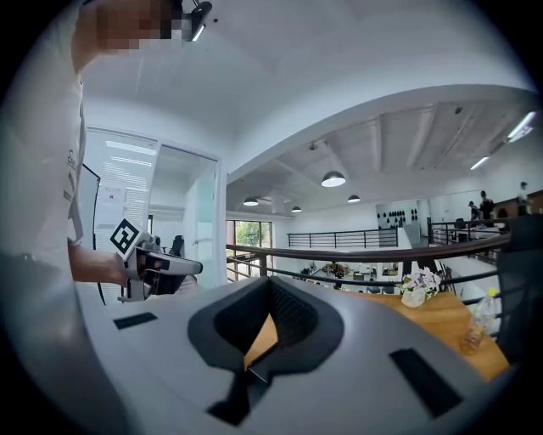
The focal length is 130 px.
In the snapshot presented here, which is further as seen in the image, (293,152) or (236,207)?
(236,207)

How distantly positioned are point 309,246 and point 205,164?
673.2 cm

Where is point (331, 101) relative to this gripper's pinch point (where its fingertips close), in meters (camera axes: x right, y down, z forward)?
(0.571, -1.144, 0.824)

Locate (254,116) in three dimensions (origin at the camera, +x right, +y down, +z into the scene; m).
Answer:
(-0.314, -1.642, 1.832)

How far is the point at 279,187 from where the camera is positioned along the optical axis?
606.8 centimetres

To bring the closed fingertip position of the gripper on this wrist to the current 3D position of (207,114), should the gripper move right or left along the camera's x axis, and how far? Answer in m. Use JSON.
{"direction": "left", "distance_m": 1.166}

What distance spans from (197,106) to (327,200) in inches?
253.99

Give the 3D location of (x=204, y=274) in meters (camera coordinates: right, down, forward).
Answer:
(-1.237, 1.083, 2.017)

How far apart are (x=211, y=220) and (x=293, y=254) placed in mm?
1373

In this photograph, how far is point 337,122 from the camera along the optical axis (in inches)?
39.47

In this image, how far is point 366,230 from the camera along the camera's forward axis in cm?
529.5

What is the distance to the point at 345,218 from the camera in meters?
6.05

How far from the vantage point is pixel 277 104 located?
57.08 inches

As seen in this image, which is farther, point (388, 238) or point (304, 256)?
point (388, 238)

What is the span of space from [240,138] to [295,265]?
23.584ft

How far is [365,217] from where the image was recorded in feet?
17.86

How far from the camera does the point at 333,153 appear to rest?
3.54m

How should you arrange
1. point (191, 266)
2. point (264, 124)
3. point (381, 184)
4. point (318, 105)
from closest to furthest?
1. point (191, 266)
2. point (318, 105)
3. point (264, 124)
4. point (381, 184)

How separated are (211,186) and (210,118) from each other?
4.175 feet

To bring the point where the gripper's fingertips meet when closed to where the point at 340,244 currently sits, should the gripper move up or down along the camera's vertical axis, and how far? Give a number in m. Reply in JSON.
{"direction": "down", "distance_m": 1.483}

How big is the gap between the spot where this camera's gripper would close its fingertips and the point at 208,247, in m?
2.13

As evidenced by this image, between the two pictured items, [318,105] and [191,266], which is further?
[318,105]

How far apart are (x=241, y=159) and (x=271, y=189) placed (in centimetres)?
411.6

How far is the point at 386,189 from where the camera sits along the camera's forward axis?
4.51 meters

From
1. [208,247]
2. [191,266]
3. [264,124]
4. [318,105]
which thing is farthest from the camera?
[208,247]

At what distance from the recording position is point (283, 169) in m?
4.69

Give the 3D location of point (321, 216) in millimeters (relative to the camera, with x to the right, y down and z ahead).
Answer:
(2746, 87, 6880)
